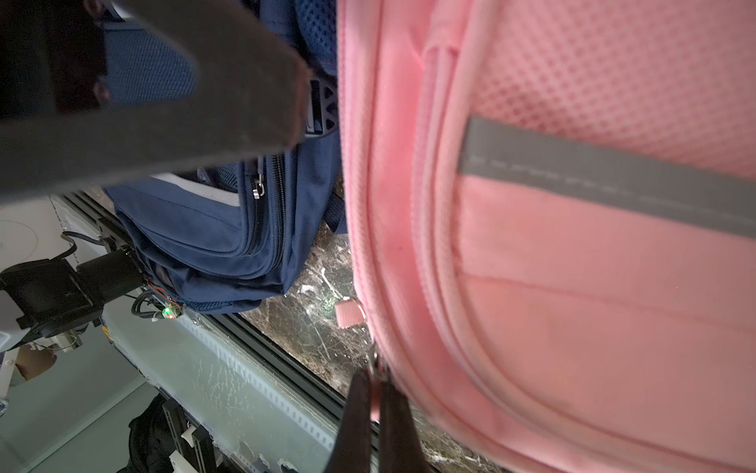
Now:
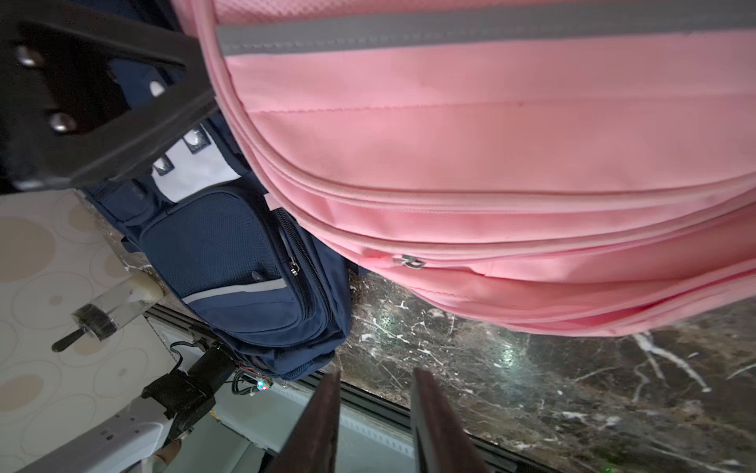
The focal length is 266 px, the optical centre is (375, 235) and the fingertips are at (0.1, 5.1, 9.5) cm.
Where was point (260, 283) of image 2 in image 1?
[205, 186]
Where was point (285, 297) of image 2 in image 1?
[231, 218]
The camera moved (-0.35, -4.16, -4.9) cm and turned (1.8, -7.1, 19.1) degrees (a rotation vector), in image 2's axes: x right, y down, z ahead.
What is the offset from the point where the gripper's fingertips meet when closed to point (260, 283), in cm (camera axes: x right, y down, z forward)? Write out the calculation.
In image 1: (205, 186)
Lens distortion: small, but non-square pixels can throw off triangulation
Depth by eye ≈ 27.4 cm
Right of the camera ≈ -11.8 cm
Down from the camera ≈ 4.6 cm
From the fingertips = (right, down, depth) − fingertips = (-11.8, 4.6, 27.4) − (0.1, 5.1, 9.5) = (-11.9, -0.5, 17.9) cm
Would the fingertips close on that exact spot? no
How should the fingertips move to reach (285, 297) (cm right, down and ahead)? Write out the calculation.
In image 1: (231, 218)
Lens distortion: small, but non-square pixels can throw off triangulation
Depth by eye ≈ 26.6 cm
Right of the camera ≈ -9.0 cm
Down from the camera ≈ 5.7 cm
From the fingertips = (right, down, depth) − fingertips = (-9.0, 5.7, 26.6) − (0.1, 5.1, 9.5) = (-9.1, 0.6, 17.1) cm
Would the fingertips close on that exact spot? no
